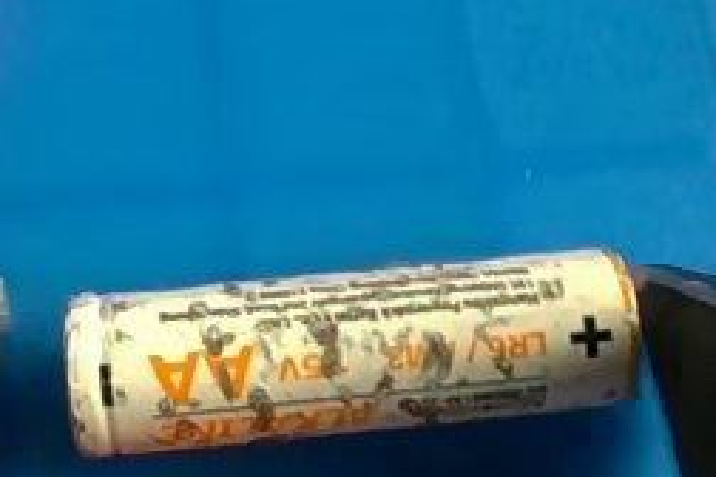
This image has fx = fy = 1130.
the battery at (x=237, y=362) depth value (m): 0.096
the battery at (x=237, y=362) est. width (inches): 0.5
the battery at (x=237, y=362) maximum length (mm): 49
